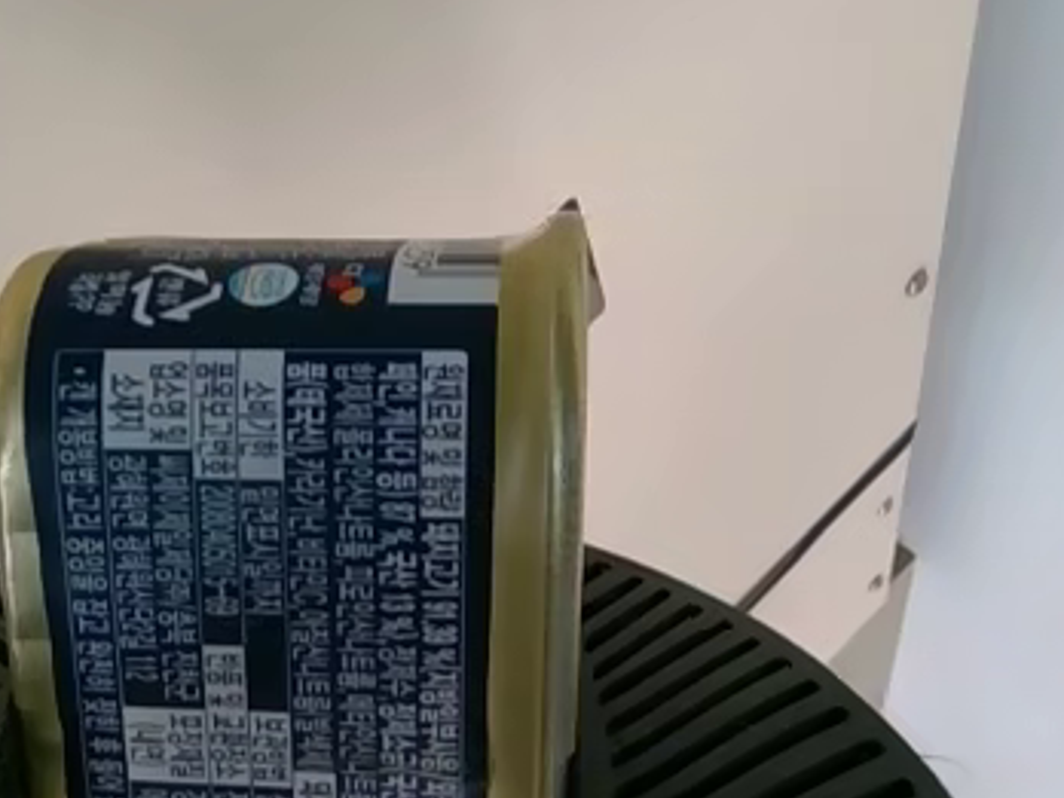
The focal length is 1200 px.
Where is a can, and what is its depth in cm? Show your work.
Position in the image: (285, 466)
Endpoints: (14, 666), (576, 696)
Apparent span = sqrt((576 - 14)^2 + (696 - 666)^2) = 563 px
True span ≈ 4.8 cm
Depth = focal length * true span / apparent span = 1200 * 4.8 / 563 = 10.2 cm
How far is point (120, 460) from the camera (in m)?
0.097
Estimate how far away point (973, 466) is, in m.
0.660
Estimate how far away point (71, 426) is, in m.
0.097
